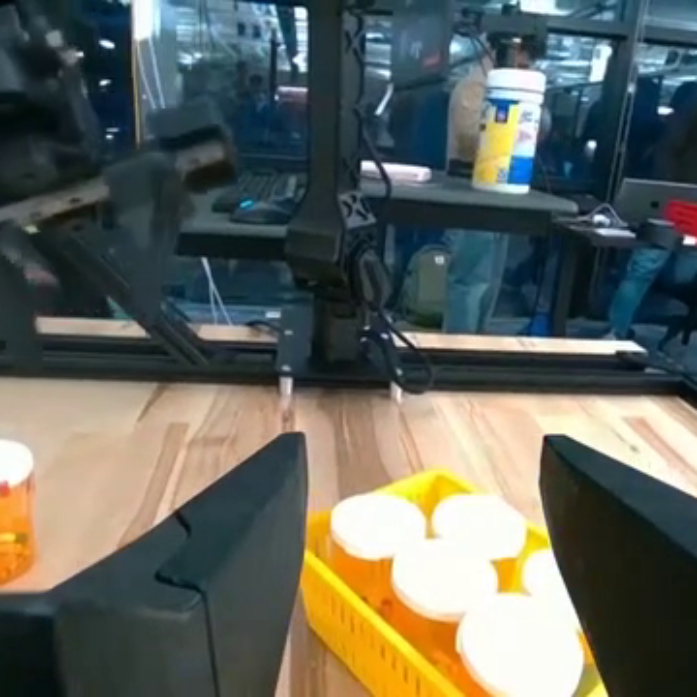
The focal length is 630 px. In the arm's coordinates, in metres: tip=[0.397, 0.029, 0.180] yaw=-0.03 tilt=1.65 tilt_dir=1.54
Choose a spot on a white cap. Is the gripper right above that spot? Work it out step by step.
White cap: at (446, 579)
Spot straight below the gripper: below the picture
Gap right in the picture ≈ 0.026 m
Gap up in the picture ≈ 0.129 m
Picture right, in the arm's axes = (cos(yaw), sin(yaw)) = (cos(-0.03), sin(-0.03)) = (1.000, -0.030)
Picture up, in the arm's axes = (-sin(yaw), cos(yaw)) = (0.030, 1.000)
Move = gap right × picture right + gap up × picture up = 0.026 × (1.000, -0.030) + 0.129 × (0.030, 1.000) = (0.030, 0.128) m
New position = tip + move = (0.397, 0.029) + (0.030, 0.128) = (0.427, 0.157) m
Distance to move = √(0.030² + 0.128²) = 0.131 m
Lined up (within 0.02 m)? 0.131 ≥ 0.02, so no
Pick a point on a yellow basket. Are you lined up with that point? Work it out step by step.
Yellow basket: at (386, 661)
Spot straight below the gripper: below the picture
Gap right in the picture ≈ 0.002 m
Gap up in the picture ≈ 0.112 m
Picture right, in the arm's axes = (cos(yaw), sin(yaw)) = (cos(-0.03), sin(-0.03)) = (1.000, -0.030)
Picture up, in the arm's axes = (-sin(yaw), cos(yaw)) = (0.030, 1.000)
Move = gap right × picture right + gap up × picture up = 0.002 × (1.000, -0.030) + 0.112 × (0.030, 1.000) = (0.005, 0.112) m
New position = tip + move = (0.397, 0.029) + (0.005, 0.112) = (0.402, 0.141) m
Distance to move = √(0.005² + 0.112²) = 0.112 m
Lined up (within 0.02 m)? 0.112 ≥ 0.02, so no
